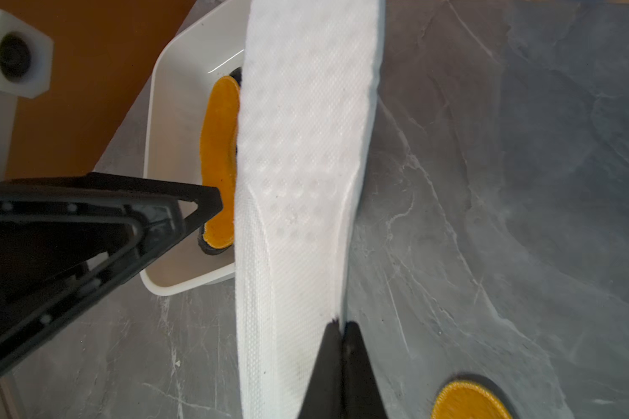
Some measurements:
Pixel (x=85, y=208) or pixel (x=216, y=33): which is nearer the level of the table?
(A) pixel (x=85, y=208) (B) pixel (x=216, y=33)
(B)
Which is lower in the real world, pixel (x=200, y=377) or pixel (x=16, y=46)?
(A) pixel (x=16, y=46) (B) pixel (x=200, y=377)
(B)
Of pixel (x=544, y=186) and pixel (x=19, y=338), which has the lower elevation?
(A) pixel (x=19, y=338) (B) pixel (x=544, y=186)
(B)
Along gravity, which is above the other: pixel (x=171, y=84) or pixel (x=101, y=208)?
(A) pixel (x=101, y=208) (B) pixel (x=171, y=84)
(A)
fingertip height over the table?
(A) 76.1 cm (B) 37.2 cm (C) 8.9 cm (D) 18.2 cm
(D)
